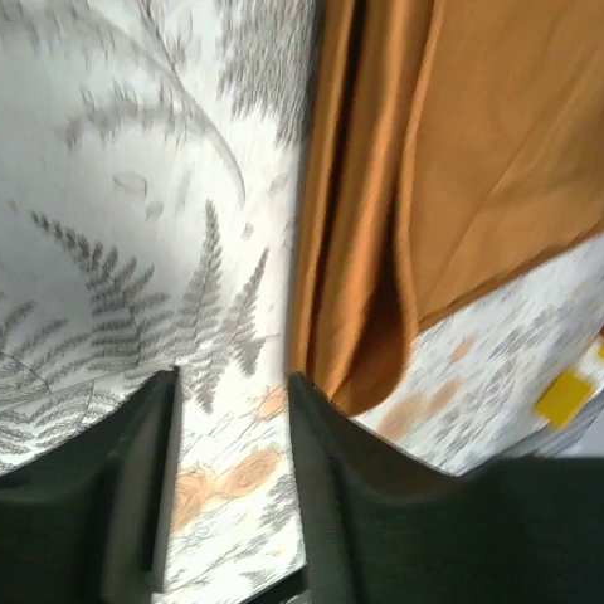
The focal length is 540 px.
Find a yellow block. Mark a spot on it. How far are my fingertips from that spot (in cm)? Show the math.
Where the fingertips would meet: at (229, 376), depth ~ 14.9 cm
Yellow block: at (570, 390), depth ~ 46.6 cm
Forward = object depth - fingertip depth = 46.6 - 14.9 = 31.7 cm
Right of the fingertips ~ 29.1 cm
Down from the fingertips ~ 5.3 cm
Distance = sqrt(forward**2 + right**2 + down**2) = sqrt(31.7**2 + 29.1**2 + 5.3**2) = 43.4 cm
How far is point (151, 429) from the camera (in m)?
0.10
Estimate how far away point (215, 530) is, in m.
0.23
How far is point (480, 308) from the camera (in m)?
0.28
